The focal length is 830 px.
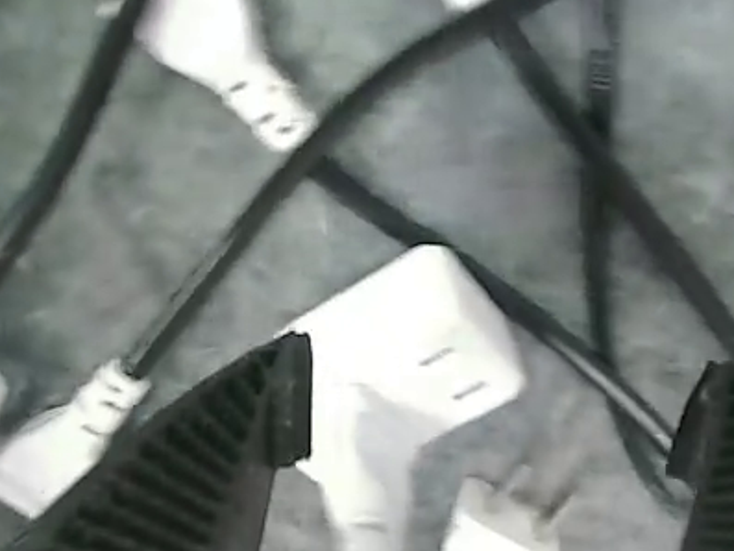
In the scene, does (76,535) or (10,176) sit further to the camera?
(10,176)

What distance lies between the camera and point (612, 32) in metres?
0.147

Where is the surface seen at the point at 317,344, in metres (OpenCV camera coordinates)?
(-0.010, 0.014, 0.167)

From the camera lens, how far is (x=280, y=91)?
5.95 inches

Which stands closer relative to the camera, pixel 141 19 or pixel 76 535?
pixel 76 535

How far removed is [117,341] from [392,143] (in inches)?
2.77

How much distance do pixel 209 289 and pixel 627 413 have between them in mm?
92

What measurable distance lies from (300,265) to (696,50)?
8.6 centimetres

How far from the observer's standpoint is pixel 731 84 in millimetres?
149

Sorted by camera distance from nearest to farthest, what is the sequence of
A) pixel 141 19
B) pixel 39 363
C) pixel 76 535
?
pixel 76 535 → pixel 141 19 → pixel 39 363

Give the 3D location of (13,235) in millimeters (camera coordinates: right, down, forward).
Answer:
(-69, -8, 165)

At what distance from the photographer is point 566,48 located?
5.87 inches

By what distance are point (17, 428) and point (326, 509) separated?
70 mm

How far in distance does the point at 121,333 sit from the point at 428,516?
0.081m

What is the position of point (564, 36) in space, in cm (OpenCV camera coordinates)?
(3.6, -4.3, 14.8)

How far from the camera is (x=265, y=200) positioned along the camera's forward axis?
0.161 m

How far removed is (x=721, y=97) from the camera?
15.0 centimetres

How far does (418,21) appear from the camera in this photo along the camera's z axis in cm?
14.8

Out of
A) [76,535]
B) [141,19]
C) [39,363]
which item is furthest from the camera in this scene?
[39,363]

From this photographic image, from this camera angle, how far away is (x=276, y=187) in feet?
0.524

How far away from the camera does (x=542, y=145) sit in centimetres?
15.9

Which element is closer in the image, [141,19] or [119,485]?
[119,485]
